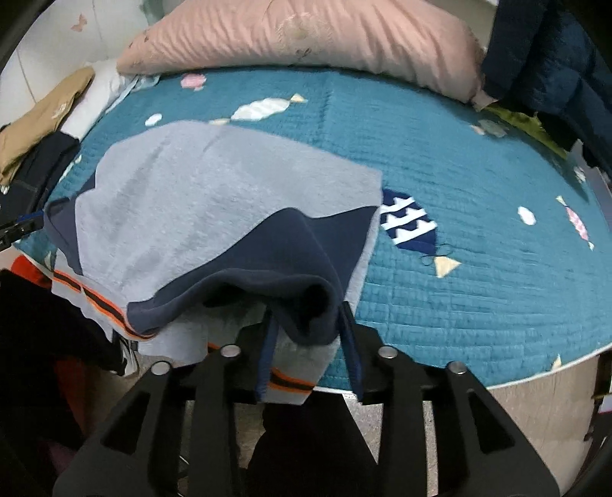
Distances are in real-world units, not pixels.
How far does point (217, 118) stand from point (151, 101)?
0.913 ft

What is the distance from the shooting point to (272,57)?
1.279ft

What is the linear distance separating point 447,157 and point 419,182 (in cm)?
9.8

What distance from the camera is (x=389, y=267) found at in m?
0.224

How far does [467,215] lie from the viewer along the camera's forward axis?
257 millimetres

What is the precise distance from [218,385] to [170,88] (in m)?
0.668

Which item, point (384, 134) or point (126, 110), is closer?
point (384, 134)

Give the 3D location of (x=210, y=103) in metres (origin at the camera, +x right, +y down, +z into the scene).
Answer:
(-0.188, -0.287, 0.371)

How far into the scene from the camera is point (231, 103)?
0.364 m

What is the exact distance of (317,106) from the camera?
35.1cm

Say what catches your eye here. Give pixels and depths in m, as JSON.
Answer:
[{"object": "bed", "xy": [478, 249], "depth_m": 0.235}]

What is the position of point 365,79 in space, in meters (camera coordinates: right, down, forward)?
(0.130, -0.377, 0.409)

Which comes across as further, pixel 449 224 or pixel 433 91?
pixel 433 91

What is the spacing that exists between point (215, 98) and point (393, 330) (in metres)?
0.493

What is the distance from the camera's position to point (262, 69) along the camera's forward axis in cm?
43.4

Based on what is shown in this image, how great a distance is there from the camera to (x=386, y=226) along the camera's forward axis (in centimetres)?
24.5

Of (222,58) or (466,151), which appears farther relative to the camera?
(222,58)

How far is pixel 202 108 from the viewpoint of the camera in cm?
36.4
